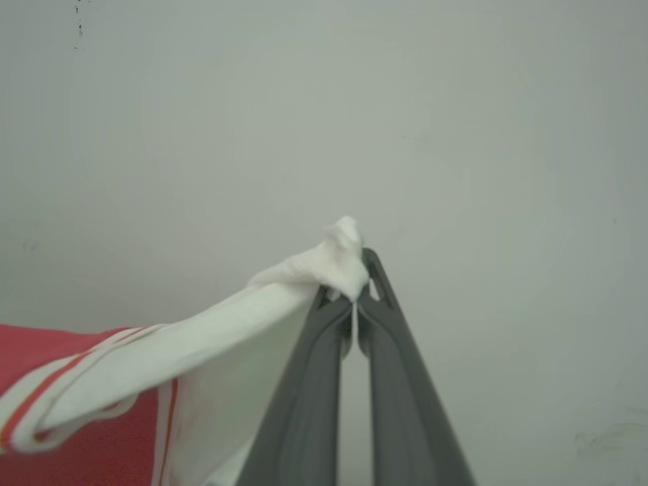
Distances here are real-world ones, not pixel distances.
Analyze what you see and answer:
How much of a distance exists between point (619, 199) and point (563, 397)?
9.20 inches

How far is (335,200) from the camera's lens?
33.1cm

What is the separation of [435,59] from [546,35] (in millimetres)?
99

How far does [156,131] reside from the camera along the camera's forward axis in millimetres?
338

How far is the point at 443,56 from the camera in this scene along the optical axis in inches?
11.13

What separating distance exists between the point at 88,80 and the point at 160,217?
0.484 ft

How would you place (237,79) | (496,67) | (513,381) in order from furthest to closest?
(513,381) > (237,79) > (496,67)

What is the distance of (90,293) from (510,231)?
0.471 meters

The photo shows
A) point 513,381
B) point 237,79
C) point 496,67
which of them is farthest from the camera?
point 513,381

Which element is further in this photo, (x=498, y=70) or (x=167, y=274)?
(x=167, y=274)

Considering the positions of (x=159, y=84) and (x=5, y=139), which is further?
(x=5, y=139)

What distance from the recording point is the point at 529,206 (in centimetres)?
30.6

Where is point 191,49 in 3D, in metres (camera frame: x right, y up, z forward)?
(-0.123, 0.180, 0.311)

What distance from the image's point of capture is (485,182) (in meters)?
0.307

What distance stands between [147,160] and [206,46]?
12.8 centimetres

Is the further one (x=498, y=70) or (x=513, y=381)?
(x=513, y=381)

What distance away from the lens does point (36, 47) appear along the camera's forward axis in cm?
33.0

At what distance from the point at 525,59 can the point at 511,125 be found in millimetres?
58

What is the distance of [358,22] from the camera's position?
0.285 meters

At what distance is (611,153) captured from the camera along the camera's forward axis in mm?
283

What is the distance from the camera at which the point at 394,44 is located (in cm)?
28.6

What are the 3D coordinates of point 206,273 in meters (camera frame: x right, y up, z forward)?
(-0.128, -0.032, 0.372)

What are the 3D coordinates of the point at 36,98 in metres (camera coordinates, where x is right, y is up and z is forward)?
(-0.295, 0.148, 0.346)
